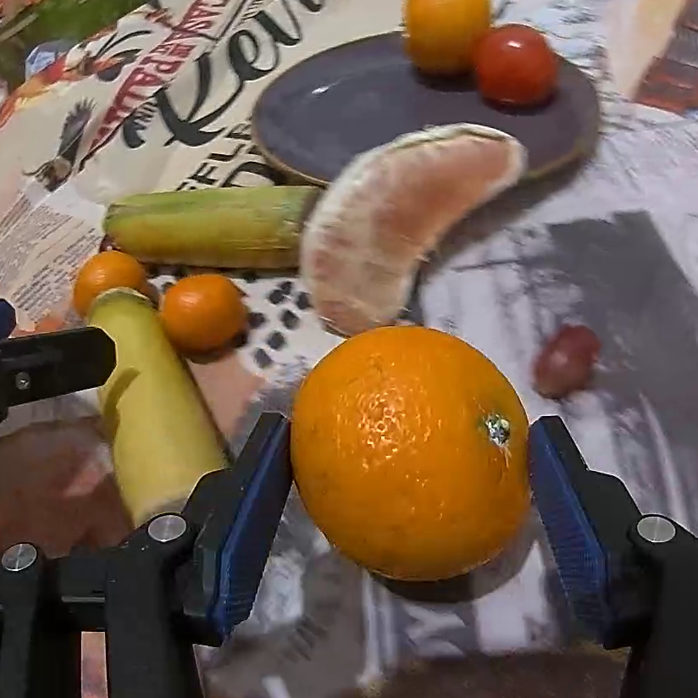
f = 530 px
Does moving the tomato seen at (516, 65) leftward, as the camera sees it, eat into the gap between it and the peeled citrus segment?
(A) yes
(B) no
=> (A)
If the peeled citrus segment is struck on the side facing toward the tomato seen at (516, 65), which way does it get knocked from the camera's view, right or left?
(A) left
(B) right
=> (A)
